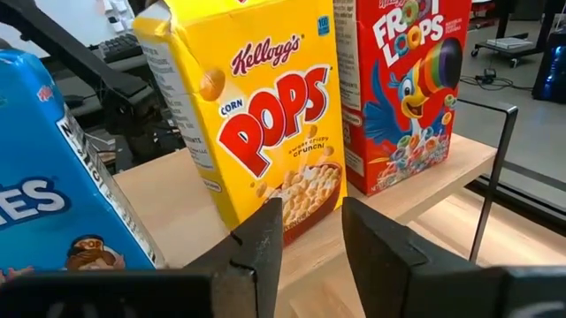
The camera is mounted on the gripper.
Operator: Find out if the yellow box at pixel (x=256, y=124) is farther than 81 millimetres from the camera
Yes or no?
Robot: Yes
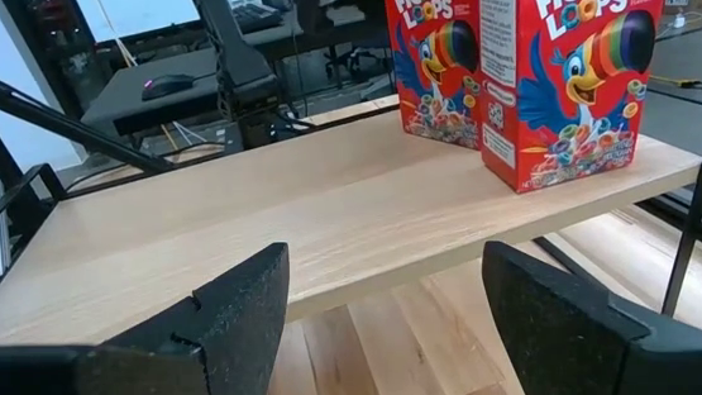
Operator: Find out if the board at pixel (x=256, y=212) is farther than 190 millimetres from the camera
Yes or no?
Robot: Yes
